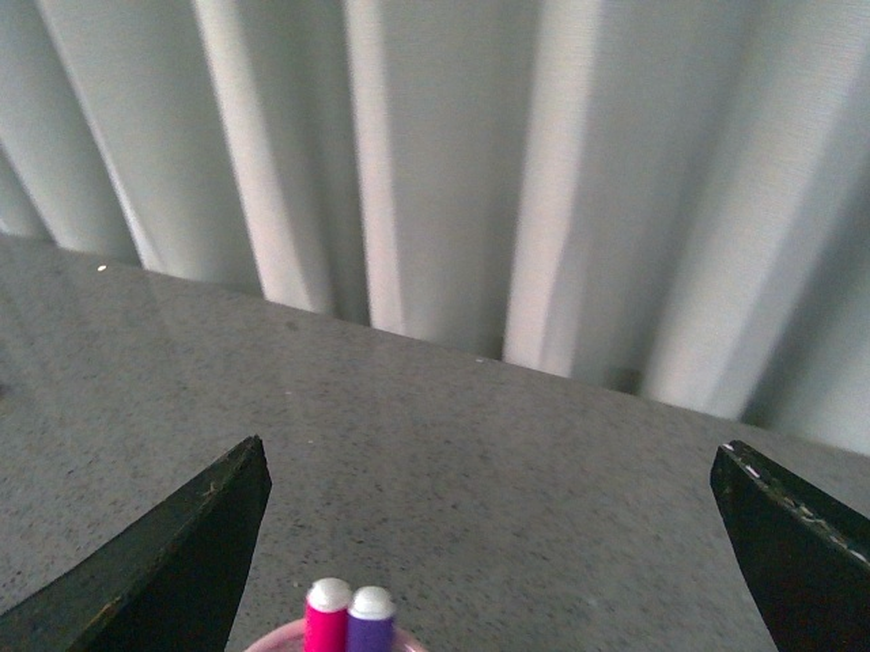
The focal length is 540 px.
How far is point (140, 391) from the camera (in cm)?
43.2
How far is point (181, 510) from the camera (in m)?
0.08
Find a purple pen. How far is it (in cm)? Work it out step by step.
Pixel: (373, 610)
Opposite edges: (349, 618), (393, 621)
Span in the image = √((393 − 349)² + (621 − 618)²) = 44 px
Actual span ≈ 1.5 cm
Distance from the camera = focal length × actual span ÷ span in the image = 540 × 1.5 ÷ 44 = 18.4 cm
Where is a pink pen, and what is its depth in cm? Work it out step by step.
Pixel: (328, 601)
Opposite edges: (305, 613), (346, 617)
Span in the image = √((346 − 305)² + (617 − 613)²) = 41 px
Actual span ≈ 1.5 cm
Distance from the camera = focal length × actual span ÷ span in the image = 540 × 1.5 ÷ 41 = 19.8 cm
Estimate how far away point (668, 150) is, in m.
0.35
